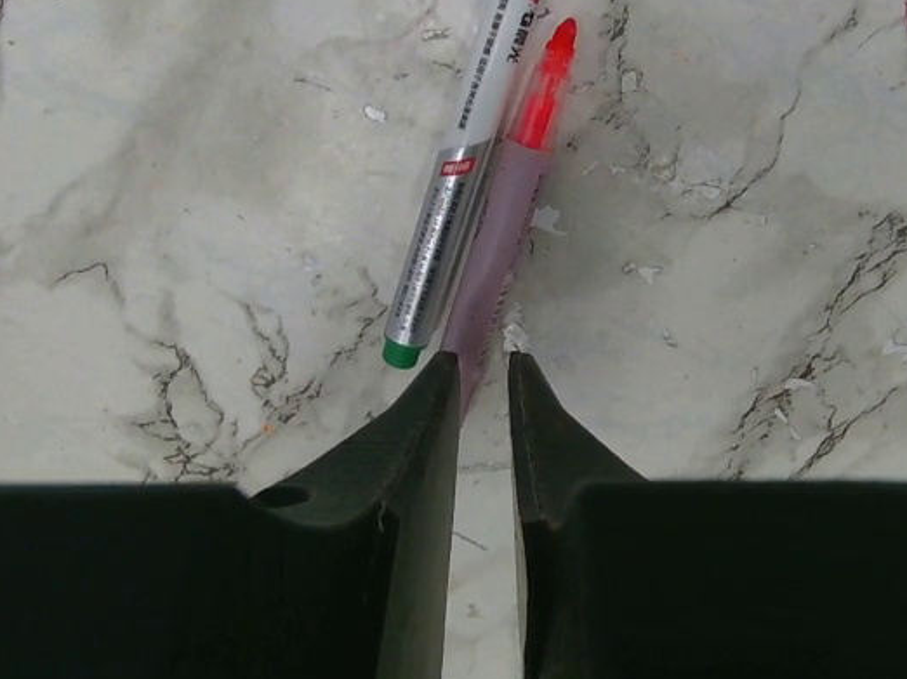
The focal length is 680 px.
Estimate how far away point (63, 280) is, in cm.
16.7
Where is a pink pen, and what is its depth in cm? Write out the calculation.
Pixel: (523, 158)
Edge pixels: (484, 206), (531, 221)
Apparent size = sqrt((531 - 484)^2 + (221 - 206)^2) = 49 px
True size ≈ 1.1 cm
Depth = focal length * true size / apparent size = 680 * 1.1 / 49 = 15.3 cm
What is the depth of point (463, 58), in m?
0.142
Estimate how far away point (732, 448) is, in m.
0.179
